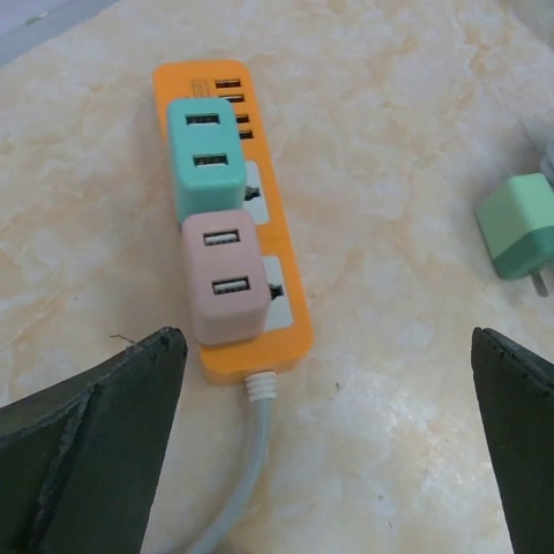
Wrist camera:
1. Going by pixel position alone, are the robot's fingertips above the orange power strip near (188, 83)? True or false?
False
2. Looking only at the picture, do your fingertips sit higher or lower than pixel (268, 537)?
Higher
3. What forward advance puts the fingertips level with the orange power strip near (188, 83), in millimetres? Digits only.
149
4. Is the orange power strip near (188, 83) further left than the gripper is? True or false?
True
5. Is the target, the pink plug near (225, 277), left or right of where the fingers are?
left
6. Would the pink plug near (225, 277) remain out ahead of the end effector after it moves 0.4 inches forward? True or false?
True
